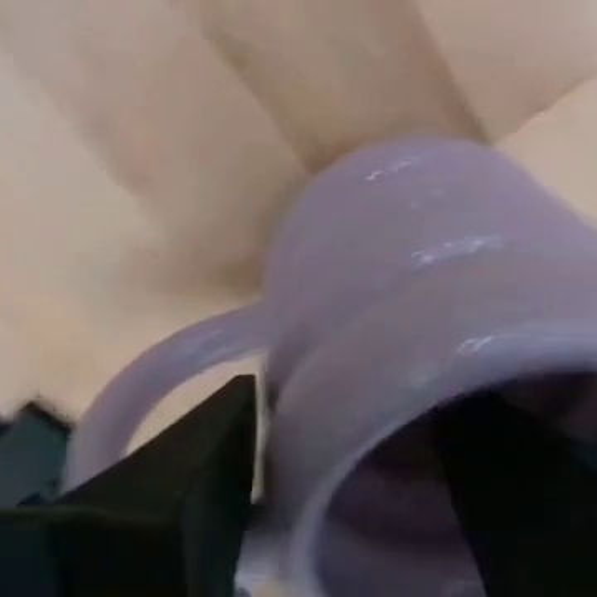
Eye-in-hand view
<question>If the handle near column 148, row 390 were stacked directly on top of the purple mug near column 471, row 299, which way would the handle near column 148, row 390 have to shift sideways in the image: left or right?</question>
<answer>right</answer>
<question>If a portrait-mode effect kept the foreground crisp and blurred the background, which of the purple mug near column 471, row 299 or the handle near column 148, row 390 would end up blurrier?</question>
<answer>the handle</answer>
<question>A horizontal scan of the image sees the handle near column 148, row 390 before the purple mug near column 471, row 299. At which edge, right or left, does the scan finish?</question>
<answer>right</answer>
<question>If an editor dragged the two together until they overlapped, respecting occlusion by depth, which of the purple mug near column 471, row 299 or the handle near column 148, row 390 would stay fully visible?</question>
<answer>the purple mug</answer>
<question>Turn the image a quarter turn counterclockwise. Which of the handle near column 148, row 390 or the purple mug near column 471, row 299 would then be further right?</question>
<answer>the handle</answer>
